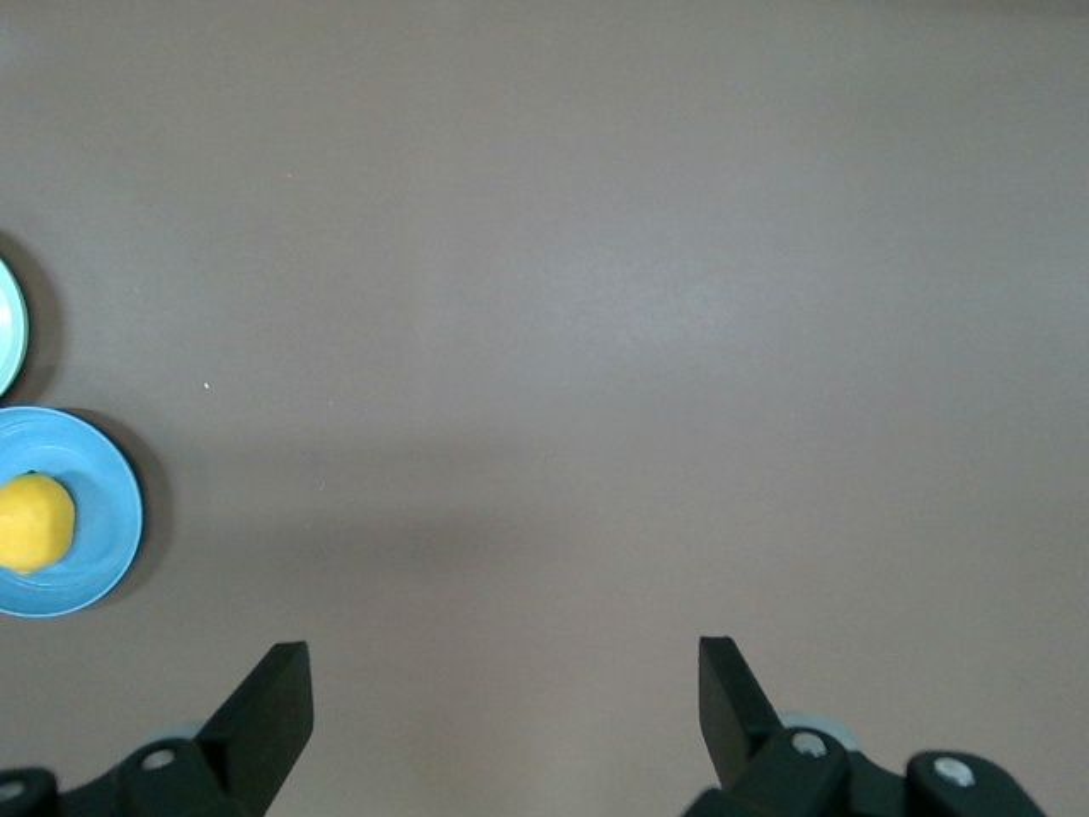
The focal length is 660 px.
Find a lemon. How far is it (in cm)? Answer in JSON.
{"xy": [31, 523], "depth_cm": 57.1}
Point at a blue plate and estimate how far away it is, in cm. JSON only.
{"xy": [99, 513], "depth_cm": 61.9}
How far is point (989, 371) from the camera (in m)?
0.63
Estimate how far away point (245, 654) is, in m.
0.64
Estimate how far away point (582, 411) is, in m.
0.63
